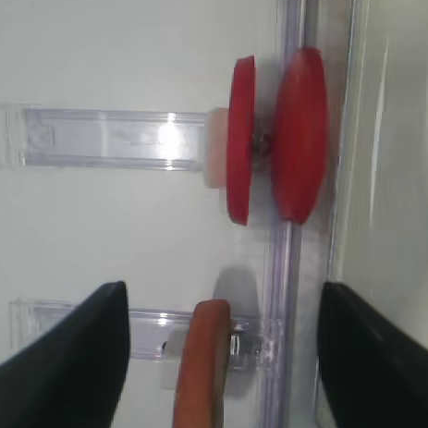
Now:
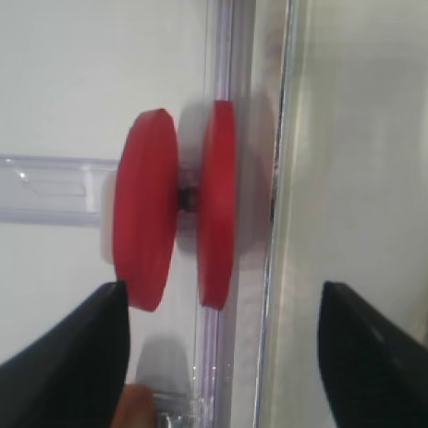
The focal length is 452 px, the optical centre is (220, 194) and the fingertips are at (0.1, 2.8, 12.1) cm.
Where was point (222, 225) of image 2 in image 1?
[313, 151]
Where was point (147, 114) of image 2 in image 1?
[246, 59]
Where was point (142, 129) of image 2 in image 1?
[246, 71]
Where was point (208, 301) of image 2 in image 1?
[294, 215]
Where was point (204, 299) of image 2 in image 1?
[291, 214]
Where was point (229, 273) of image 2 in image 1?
[317, 186]
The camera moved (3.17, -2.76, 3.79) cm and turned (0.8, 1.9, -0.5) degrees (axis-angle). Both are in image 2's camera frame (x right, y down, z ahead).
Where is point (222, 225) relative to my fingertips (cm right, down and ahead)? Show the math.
Match in image 1: (313, 151)
Lens distortion: small
With the camera's turn undone = (313, 151) rotated by (-0.8, -1.9, 0.5) degrees = (298, 158)
Disparity in x = 298 − 222 = 76 px
Pixels from centre = 298 − 220 = 78 px
Depth = (focal length × move right − pixels from centre × move ahead) / disparity = (452 × 3.17 − 78 × 3.79) / 76 = (1432.84 − 295.62) / 76 = 1137.22 / 76 = 15.0 cm
Right of the camera = (x − centre x) × depth / focal length = (222 − 220) × 15.0 / 452 = 0.1 cm
Down from the camera = (y − centre y) × depth / focal length = (225 − 194) × 15.0 / 452 = 1.0 cm
Offset = (right, down, depth) − fingertips = (0.1, 1.0, 15.0) − (0.1, 2.8, 12.1) = (0.0, -1.8, 2.9) cm
Between the fingers? no
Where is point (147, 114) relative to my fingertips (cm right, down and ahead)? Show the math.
Match in image 1: (246, 59)
Lens distortion: small
With the camera's turn undone = (246, 59) rotated by (-0.8, -1.9, 0.5) degrees = (232, 66)
Disparity in x = 232 − 147 = 85 px
Pixels from centre = 232 − 220 = 12 px
Depth = (focal length × move right − pixels from centre × move ahead) / disparity = (452 × 3.17 − 12 × 3.79) / 85 = (1432.84 − 45.48) / 85 = 1387.36 / 85 = 16.3 cm
Right of the camera = (x − centre x) × depth / focal length = (147 − 220) × 16.3 / 452 = -2.6 cm
Down from the camera = (y − centre y) × depth / focal length = (114 − 194) × 16.3 / 452 = -2.9 cm
Offset = (right, down, depth) − fingertips = (-2.6, -2.9, 16.3) − (0.1, 2.8, 12.1) = (-2.7, -5.7, 4.2) cm
Between the fingers? no
